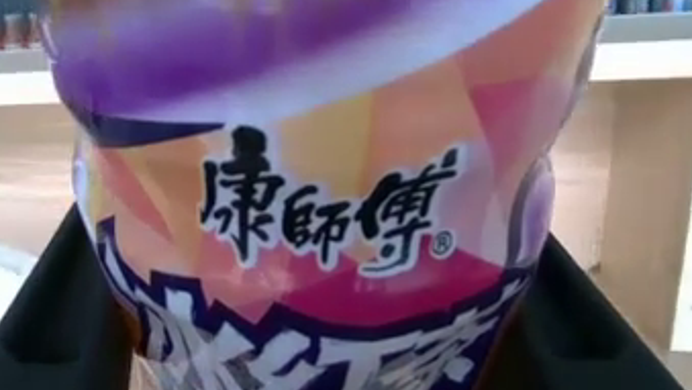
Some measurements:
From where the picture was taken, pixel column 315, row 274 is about 7.3 cm away.
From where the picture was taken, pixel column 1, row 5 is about 179.2 cm away.
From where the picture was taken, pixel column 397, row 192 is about 7.0 cm away.
